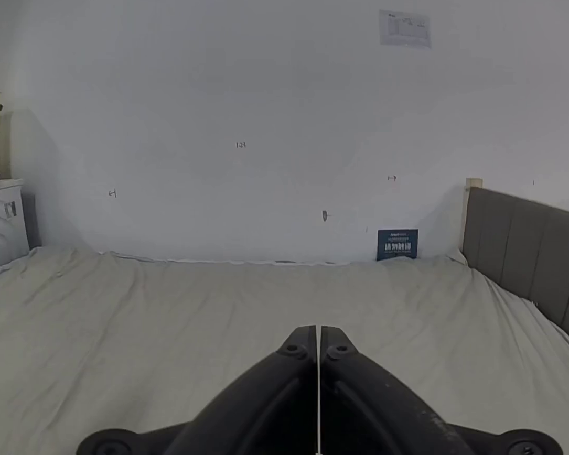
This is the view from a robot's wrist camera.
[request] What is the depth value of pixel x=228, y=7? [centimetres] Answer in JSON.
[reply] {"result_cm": 101}
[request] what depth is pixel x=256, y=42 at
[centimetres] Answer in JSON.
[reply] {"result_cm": 105}
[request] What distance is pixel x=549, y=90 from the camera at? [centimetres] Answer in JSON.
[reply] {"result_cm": 93}
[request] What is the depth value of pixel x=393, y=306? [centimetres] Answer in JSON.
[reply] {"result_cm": 78}
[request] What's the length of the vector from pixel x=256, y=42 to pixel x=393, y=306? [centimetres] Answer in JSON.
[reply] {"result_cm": 109}
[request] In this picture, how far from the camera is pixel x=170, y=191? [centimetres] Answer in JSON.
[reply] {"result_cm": 123}
